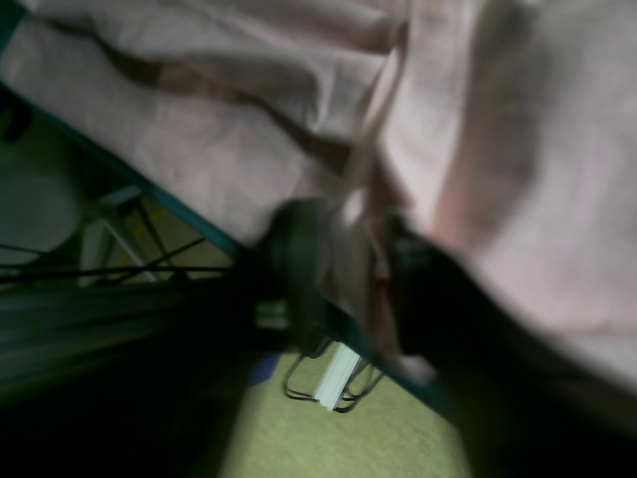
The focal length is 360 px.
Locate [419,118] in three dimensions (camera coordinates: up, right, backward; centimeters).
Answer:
(4.7, 3.9, -13.8)

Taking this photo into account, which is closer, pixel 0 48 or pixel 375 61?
pixel 375 61

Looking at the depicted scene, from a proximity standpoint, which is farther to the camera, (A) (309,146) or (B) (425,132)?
(A) (309,146)

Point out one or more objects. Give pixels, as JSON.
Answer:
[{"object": "T-shirt", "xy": [586, 199]}]

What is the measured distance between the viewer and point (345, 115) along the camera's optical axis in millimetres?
167

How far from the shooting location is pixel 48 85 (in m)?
0.297

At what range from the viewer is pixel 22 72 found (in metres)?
0.314

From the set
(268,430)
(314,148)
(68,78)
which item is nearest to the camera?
(314,148)

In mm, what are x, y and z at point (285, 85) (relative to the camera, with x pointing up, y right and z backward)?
(78, -16, -187)

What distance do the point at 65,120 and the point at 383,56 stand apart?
250mm

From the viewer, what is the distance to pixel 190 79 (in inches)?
9.03

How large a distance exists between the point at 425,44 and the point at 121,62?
0.703 feet

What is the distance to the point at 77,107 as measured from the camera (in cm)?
28.0

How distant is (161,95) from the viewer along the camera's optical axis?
0.790ft

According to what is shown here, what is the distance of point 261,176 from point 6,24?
0.300m

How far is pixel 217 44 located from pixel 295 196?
9.7 cm

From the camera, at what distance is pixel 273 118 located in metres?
0.201

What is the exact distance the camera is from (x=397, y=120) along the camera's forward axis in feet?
0.447
